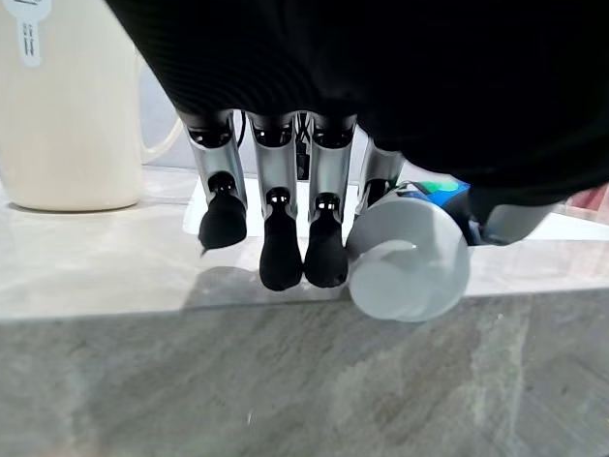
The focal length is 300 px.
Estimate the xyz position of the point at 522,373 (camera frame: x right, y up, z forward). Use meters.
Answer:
(0.113, -0.075, 0.152)

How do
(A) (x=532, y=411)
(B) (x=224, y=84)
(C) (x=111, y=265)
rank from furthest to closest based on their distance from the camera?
(A) (x=532, y=411) > (C) (x=111, y=265) > (B) (x=224, y=84)

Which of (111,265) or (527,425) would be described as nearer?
(111,265)

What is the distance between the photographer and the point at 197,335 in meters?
0.096

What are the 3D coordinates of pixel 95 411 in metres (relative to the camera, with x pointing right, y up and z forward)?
(-0.064, -0.056, 0.091)

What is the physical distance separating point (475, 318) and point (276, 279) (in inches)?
3.67

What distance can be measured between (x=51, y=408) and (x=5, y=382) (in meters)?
0.014

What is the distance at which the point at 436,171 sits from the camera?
0.255 ft

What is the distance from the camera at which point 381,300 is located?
0.101 metres

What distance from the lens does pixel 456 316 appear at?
0.127 meters

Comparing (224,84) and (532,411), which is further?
(532,411)

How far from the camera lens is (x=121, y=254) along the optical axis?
13.4 cm

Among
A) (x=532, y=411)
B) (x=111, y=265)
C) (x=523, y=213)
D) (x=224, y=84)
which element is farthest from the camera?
(x=532, y=411)

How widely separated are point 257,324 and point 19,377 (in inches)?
2.63

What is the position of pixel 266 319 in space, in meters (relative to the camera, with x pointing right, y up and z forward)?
(-0.013, -0.031, 0.102)

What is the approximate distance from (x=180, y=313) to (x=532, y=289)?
0.153 meters

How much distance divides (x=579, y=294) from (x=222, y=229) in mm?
176

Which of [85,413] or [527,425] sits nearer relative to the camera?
[85,413]

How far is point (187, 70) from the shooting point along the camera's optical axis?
69mm

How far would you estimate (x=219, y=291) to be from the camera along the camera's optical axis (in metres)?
0.107

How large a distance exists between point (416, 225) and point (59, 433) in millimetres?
130

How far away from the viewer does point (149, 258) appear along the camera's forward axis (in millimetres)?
133

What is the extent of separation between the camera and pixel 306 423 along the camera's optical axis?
0.118 meters
